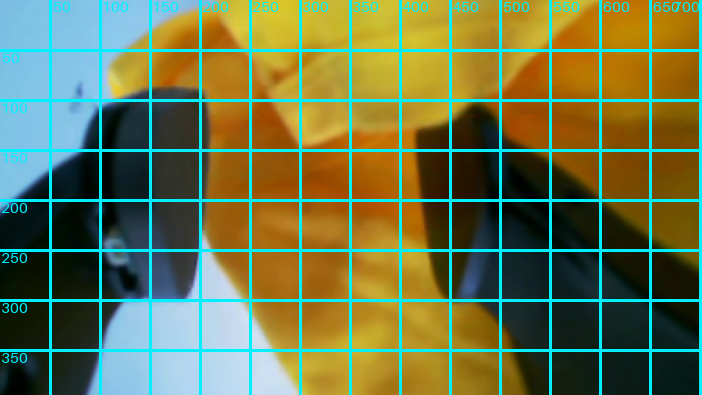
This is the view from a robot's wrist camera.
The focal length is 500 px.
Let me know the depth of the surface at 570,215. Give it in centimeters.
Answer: Roughly 7.6 cm from the viewpoint.
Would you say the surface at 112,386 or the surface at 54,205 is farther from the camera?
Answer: The surface at 112,386.
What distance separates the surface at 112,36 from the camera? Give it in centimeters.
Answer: The camera is 21.1 cm from the surface at 112,36.
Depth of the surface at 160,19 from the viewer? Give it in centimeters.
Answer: I'd estimate 20.4 cm.
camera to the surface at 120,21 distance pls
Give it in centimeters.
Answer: The surface at 120,21 sits about 20.9 cm away.
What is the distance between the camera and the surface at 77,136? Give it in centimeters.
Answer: Its depth is about 21.7 cm.
